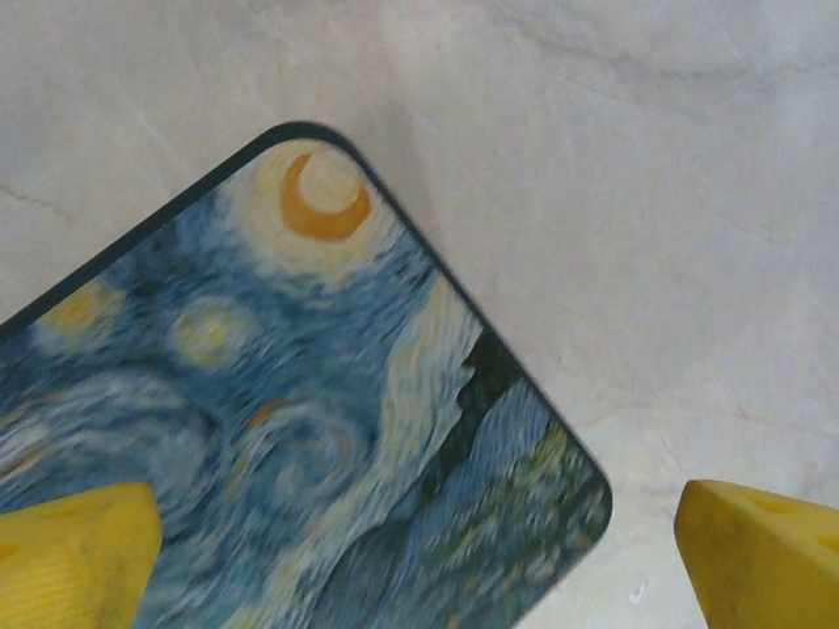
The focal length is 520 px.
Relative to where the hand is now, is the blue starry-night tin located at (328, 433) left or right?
left
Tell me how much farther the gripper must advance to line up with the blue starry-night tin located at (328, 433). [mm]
30mm
